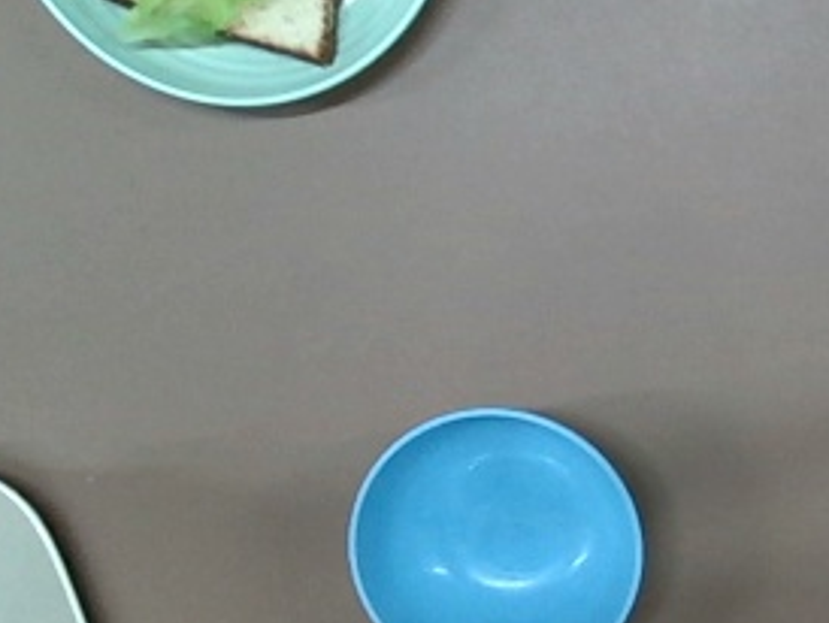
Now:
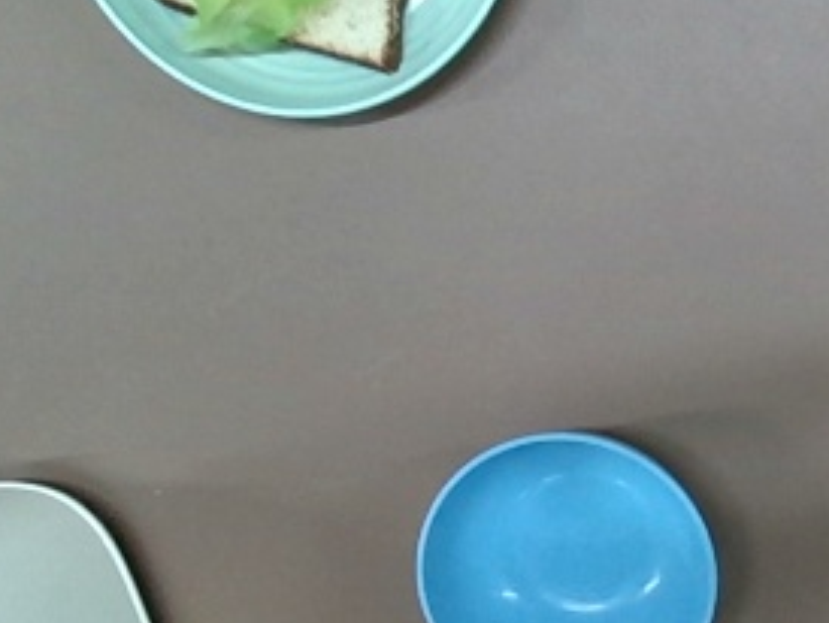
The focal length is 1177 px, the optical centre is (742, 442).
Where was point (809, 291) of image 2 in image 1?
[729, 277]
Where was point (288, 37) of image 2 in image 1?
[226, 30]
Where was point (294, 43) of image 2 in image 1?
[232, 36]
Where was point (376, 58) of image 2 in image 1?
[312, 51]
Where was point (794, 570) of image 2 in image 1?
[718, 547]
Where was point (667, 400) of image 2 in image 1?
[594, 382]
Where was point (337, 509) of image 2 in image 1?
[270, 493]
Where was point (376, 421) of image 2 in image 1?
[310, 405]
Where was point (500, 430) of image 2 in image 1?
[432, 413]
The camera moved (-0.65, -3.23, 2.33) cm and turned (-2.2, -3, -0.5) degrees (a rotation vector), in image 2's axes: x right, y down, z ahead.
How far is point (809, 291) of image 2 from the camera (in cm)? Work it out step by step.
In image 1: (729, 277)
Lens distortion: small
Without the rotation = (729, 277) rotated by (2.2, 3, 0.5) degrees = (792, 231)
Shift in y = 231 - 291 = -60 px
Pixels from centre = 231 - 442 = -211 px
Depth = (focal length × move down - pixels from centre × move ahead) / shift = (1177 × (-3.23) - (-211) × 2.33) / (-60) = (-3801.71 - (-491.63)) / (-60) = -3310.08 / (-60) = 55.2 cm
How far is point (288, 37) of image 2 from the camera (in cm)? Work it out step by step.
In image 1: (226, 30)
Lens distortion: small
Without the rotation = (226, 30) rotated by (2.2, 3, 0.5) degrees = (295, -16)
Shift in y = -16 - 37 = -53 px
Pixels from centre = -16 - 442 = -458 px
Depth = (focal length × move down - pixels from centre × move ahead) / shift = (1177 × (-3.23) - (-458) × 2.33) / (-53) = (-3801.71 - (-1067.14)) / (-53) = -2734.57 / (-53) = 51.6 cm
